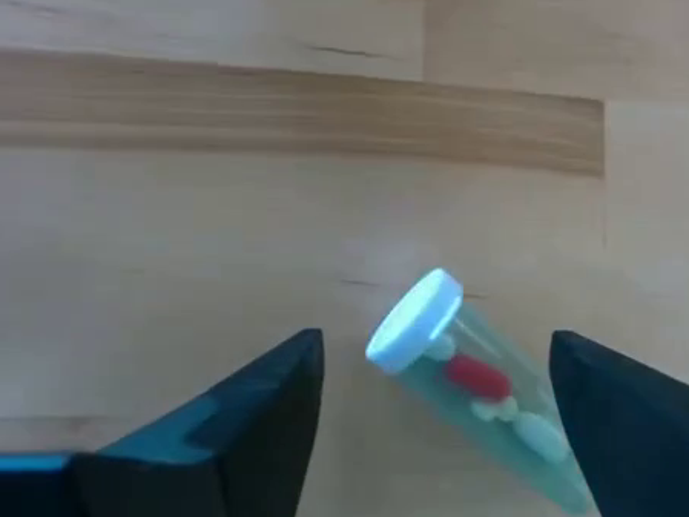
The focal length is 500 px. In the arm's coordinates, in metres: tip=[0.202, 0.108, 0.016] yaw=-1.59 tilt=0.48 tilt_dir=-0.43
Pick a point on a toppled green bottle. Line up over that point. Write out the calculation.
Toppled green bottle: pixel (482, 390)
Going straight down, the gripper lands at: (436, 349)
Offset right in the image ≈ 0.015 m
Offset up in the image ≈ -0.012 m
Image right, in the arm's axes = (cos(yaw), sin(yaw)) = (cos(-1.59), sin(-1.59)) = (-0.019, -1.000)
Image up, in the arm's axes = (-sin(yaw), cos(yaw)) = (1.000, -0.019)
Move = offset right × image right + offset up × image up = 0.015 × (-0.019, -1.000) + (-0.012) × (1.000, -0.019) = (-0.012, -0.015) m
Goal = tip + move = (0.202, 0.108) + (-0.012, -0.015) = (0.190, 0.093) m
Length of the move = √((-0.012)² + (-0.015)²) = 0.019 m
Already lined up (within 0.02 m)? 0.019 < 0.02, so yes
